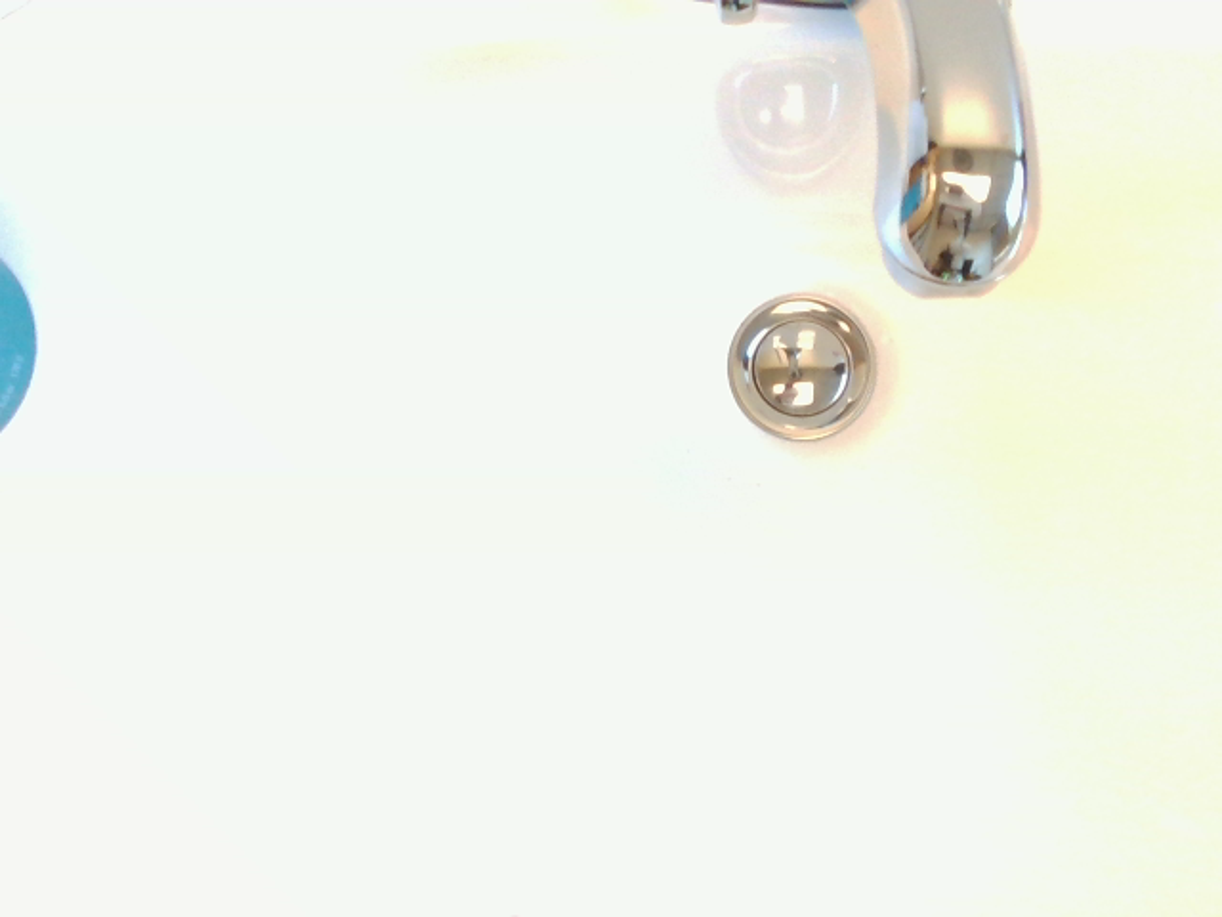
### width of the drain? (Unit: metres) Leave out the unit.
0.064

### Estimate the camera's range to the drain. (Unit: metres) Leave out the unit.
0.506

